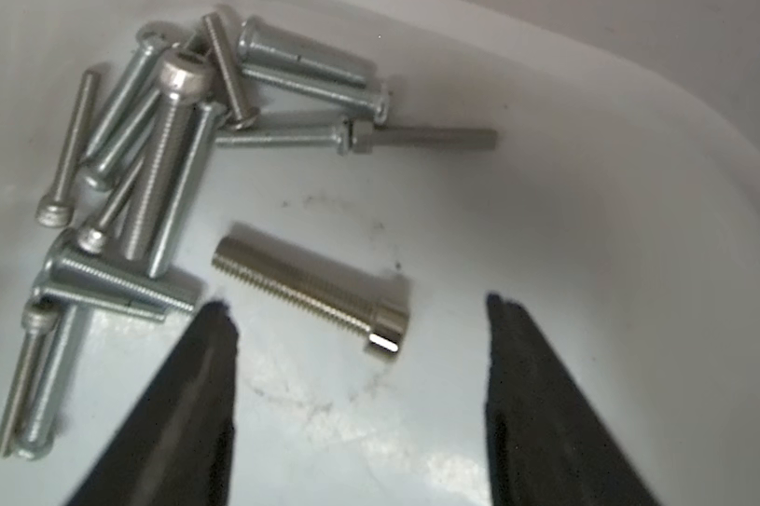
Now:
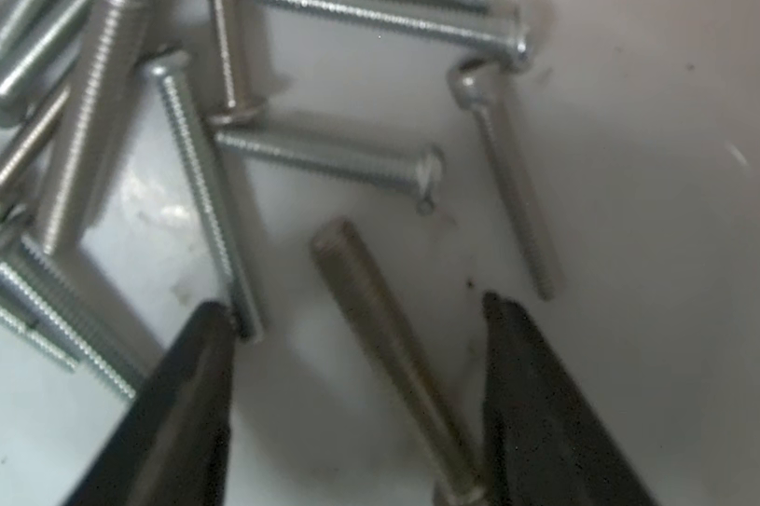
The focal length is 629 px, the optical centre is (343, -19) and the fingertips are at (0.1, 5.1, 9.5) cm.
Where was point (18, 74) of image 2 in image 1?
[111, 155]
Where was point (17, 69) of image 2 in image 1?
[111, 152]
